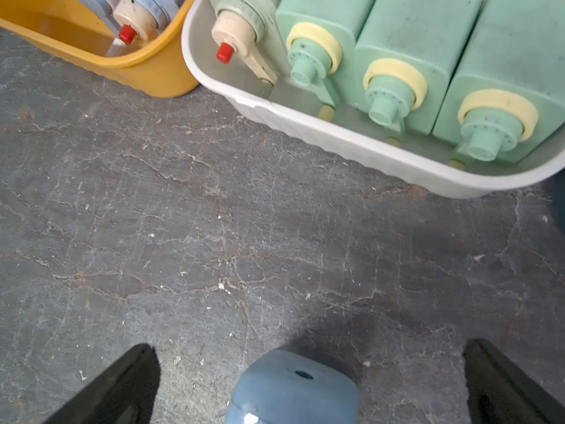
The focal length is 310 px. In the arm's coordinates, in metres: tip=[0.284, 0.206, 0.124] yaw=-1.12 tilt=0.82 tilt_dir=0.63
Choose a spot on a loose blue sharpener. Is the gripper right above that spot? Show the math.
Loose blue sharpener: pixel (292, 412)
Spot straight below the gripper: (341, 337)
Offset right in the picture ≈ -0.014 m
Offset up in the picture ≈ -0.020 m
Picture right, in the arm's axes = (cos(yaw), sin(yaw)) = (cos(-1.12), sin(-1.12)) = (0.436, -0.900)
Picture up, in the arm's axes = (-sin(yaw), cos(yaw)) = (0.900, 0.436)
Move = offset right · picture right + offset up · picture up = -0.014 · (0.436, -0.900) + (-0.020) · (0.900, 0.436) = (-0.024, 0.004) m
New position = tip + move = (0.284, 0.206) + (-0.024, 0.004) = (0.260, 0.210) m
Distance to move = √((-0.024)² + 0.004²) = 0.024 m
Lined up (within 0.02 m)? 0.024 ≥ 0.02, so no
